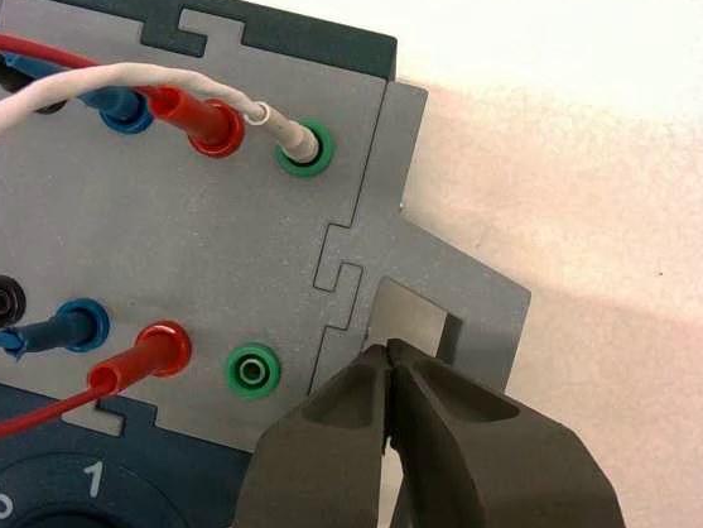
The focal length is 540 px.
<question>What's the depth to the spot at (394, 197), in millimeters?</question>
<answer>131 mm.</answer>
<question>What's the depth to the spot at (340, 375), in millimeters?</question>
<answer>109 mm.</answer>
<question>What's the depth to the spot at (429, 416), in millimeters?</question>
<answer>96 mm.</answer>
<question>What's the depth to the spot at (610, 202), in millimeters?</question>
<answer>213 mm.</answer>
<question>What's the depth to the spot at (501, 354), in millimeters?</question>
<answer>131 mm.</answer>
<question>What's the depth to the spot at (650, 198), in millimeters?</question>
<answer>212 mm.</answer>
